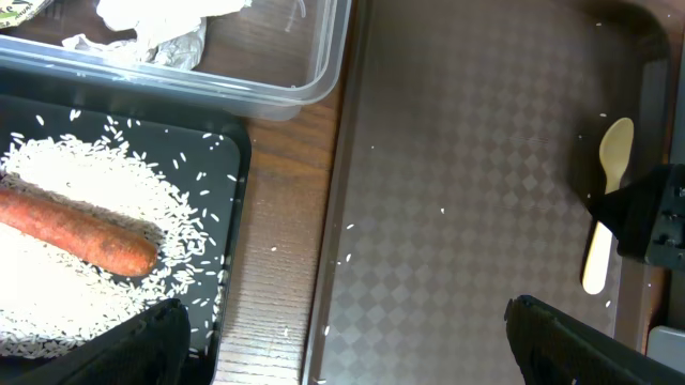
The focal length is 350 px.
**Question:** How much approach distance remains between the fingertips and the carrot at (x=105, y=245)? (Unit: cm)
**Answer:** 10.4 centimeters ahead.

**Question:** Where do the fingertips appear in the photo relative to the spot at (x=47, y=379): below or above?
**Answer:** The fingertips appear above the spot at (x=47, y=379) in the photo.

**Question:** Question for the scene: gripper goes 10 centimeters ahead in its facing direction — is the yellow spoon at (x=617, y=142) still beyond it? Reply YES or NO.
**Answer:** YES.

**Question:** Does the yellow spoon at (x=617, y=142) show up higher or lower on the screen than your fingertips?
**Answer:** The yellow spoon at (x=617, y=142) is higher in the frame.

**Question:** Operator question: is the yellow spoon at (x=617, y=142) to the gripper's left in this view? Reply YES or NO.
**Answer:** NO.

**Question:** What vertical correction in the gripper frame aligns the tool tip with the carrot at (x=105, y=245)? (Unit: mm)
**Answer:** The TCP, moving up or down in the end effector's frame to center on the carrot at (x=105, y=245), needs to go 50 millimeters down.

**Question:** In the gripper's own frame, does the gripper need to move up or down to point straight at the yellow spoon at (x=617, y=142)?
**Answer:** To aim directly at the yellow spoon at (x=617, y=142), the end effector must shift, in its own frame, down.

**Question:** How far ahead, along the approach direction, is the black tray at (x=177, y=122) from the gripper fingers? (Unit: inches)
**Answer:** Roughly 6.7 inches ahead of the tips.

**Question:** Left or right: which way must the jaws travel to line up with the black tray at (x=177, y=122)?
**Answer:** Confirmed: left.

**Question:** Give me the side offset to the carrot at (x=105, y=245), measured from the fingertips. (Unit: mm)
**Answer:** 146 millimeters left to line up with the carrot at (x=105, y=245).

